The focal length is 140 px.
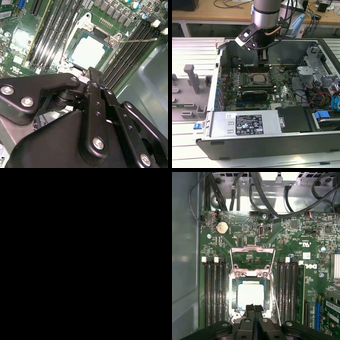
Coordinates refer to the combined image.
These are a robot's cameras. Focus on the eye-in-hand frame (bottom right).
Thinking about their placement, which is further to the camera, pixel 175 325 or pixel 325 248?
pixel 325 248

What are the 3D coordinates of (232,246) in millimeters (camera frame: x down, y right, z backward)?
(-16, -40, -238)

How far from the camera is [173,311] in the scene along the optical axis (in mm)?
160

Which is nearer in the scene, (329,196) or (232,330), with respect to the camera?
(232,330)

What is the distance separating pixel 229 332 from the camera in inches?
3.95

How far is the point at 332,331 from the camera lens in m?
0.201

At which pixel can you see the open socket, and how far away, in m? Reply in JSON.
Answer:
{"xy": [234, 274], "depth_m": 0.234}

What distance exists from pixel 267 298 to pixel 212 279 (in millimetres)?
100

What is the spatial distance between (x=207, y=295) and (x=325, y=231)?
0.232 m

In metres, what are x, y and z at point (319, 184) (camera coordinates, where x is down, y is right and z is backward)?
(-0.131, 0.117, -0.262)

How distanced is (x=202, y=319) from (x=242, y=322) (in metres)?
0.165

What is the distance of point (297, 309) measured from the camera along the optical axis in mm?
232

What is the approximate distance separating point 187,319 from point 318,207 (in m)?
0.290

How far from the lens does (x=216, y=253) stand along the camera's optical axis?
23.8 centimetres

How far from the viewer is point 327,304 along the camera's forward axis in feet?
0.706

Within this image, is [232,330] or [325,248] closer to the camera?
[232,330]

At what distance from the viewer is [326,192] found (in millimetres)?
261

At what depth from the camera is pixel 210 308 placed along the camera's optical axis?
0.773 ft
